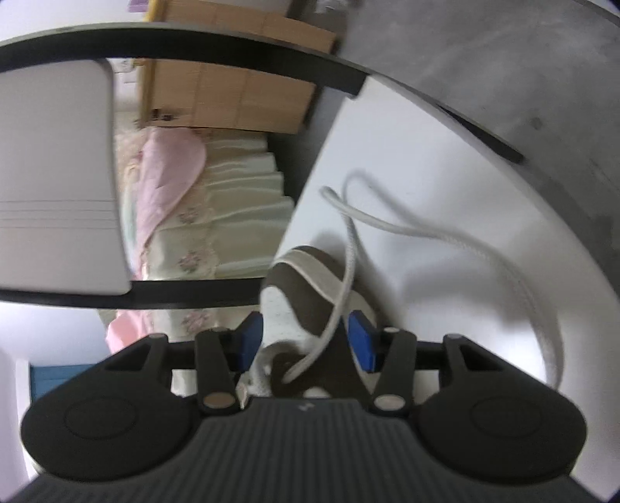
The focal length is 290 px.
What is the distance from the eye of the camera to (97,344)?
7.233 feet

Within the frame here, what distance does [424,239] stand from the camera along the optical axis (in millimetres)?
171

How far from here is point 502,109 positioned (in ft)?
1.367

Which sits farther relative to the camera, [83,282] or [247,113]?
[247,113]

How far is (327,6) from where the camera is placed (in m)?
0.640

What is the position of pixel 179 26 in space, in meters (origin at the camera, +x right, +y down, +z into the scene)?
(-0.078, -0.140, 0.128)

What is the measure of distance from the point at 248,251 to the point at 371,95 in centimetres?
53.1

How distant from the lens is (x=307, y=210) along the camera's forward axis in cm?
29.5

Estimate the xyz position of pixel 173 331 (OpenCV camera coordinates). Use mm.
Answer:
(-264, 164, 524)

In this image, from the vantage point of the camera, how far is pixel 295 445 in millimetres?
43

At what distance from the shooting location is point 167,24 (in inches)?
4.91

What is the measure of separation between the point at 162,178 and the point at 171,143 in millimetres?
213

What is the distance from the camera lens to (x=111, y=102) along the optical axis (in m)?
0.152

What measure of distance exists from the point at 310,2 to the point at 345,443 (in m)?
1.274

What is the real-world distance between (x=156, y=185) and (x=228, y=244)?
1.019 ft

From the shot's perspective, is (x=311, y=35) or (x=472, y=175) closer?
(x=472, y=175)

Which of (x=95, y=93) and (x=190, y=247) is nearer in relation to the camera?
(x=95, y=93)
